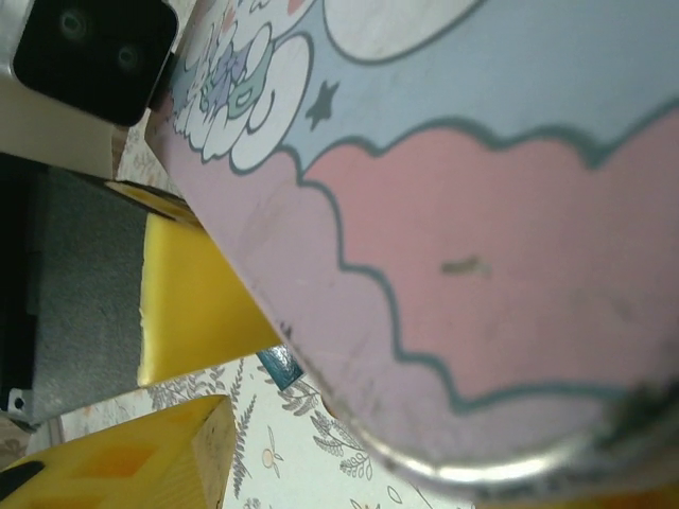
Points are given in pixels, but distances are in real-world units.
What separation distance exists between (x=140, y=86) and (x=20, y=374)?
0.10 metres

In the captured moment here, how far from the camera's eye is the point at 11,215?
0.10 m

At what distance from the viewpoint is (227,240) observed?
0.242 ft

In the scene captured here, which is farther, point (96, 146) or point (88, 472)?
point (96, 146)

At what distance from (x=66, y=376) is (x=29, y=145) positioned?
7.4 centimetres

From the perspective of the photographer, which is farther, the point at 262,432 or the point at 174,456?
the point at 262,432

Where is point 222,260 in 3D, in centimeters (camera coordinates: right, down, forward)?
(-2.5, 0.1, 8.6)

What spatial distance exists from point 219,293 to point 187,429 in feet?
0.09

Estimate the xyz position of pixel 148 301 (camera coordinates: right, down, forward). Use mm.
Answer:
(-39, 10, 82)

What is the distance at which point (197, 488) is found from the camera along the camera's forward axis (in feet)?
0.23

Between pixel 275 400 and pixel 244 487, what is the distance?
47 mm

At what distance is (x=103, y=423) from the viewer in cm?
38.2

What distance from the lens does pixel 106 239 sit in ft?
0.29

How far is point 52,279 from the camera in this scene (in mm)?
94

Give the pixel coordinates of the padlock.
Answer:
[281,366]

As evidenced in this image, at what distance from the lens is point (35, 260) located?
97 millimetres

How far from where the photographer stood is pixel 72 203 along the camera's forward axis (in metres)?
0.09
